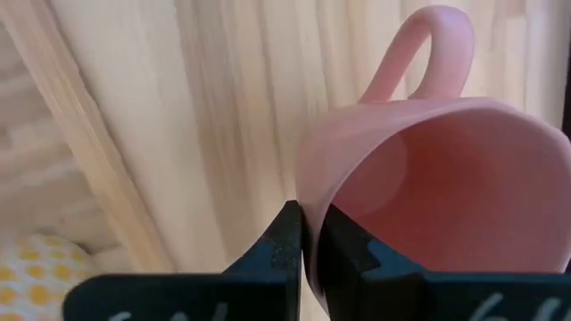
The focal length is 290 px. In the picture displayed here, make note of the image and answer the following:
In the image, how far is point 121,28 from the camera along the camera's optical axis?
16.9 centimetres

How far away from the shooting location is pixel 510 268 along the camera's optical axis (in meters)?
0.103

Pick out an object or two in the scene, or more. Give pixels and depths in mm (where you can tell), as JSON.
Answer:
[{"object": "handle", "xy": [419, 53]}, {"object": "pink mug", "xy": [428, 178], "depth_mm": 147}]

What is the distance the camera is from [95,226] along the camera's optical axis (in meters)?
0.186

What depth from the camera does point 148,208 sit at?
0.635 feet

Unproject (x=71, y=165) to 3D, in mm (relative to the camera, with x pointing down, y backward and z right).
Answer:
(2, -164, -122)

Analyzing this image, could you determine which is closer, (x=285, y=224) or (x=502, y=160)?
(x=285, y=224)

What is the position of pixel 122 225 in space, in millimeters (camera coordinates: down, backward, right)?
(39, -177, -100)

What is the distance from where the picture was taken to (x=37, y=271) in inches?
6.03

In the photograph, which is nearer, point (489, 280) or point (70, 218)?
point (489, 280)

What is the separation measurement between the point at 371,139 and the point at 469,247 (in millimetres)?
75

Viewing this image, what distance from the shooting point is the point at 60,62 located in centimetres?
16.4

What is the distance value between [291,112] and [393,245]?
0.106 meters

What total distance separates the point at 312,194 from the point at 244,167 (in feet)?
0.373

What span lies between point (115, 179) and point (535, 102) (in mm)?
317

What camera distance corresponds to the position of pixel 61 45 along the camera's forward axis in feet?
0.541

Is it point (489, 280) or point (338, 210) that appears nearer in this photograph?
point (489, 280)

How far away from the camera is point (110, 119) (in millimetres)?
178
